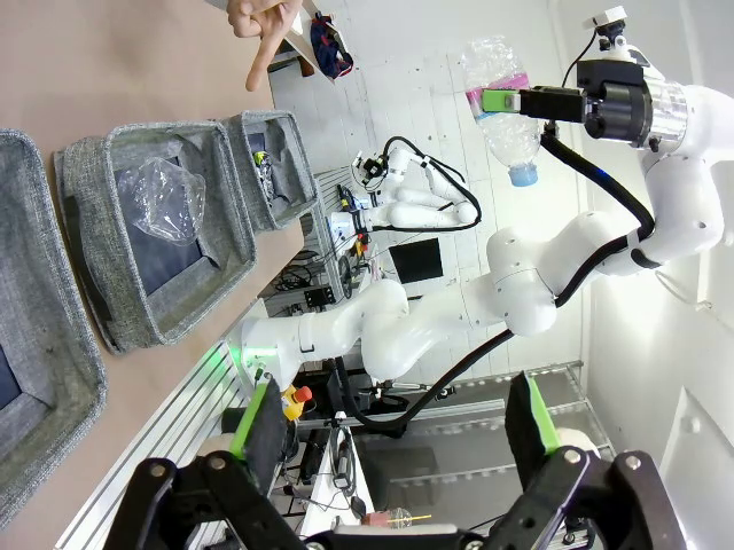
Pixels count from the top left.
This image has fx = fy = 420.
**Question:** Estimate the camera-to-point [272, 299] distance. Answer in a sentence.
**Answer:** Point [272, 299] sits about 2.16 m away.

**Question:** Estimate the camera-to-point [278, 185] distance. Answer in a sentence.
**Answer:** Point [278, 185] sits about 0.92 m away.

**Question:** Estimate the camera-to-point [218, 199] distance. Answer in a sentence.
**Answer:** Point [218, 199] sits about 0.59 m away.

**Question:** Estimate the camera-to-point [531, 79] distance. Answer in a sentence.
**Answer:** Point [531, 79] sits about 2.92 m away.

